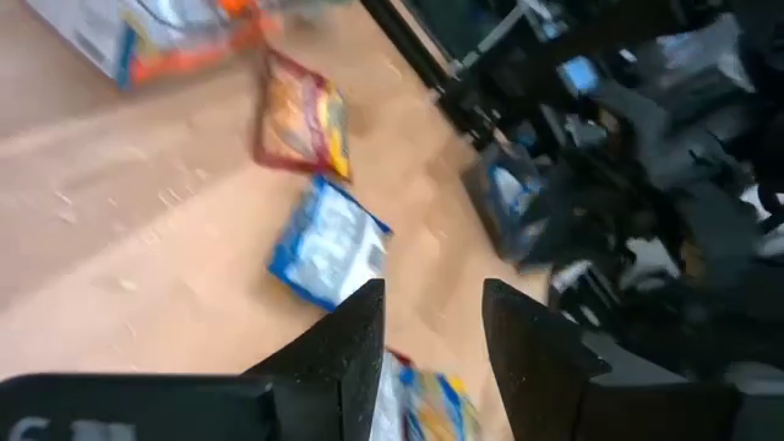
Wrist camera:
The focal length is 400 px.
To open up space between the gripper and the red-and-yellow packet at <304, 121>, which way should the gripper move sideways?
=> right
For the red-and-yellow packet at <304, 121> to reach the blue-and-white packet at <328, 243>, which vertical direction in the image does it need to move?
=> down
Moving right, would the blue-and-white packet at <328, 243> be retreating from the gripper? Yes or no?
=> no
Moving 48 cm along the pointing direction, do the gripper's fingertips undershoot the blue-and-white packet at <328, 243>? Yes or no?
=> no
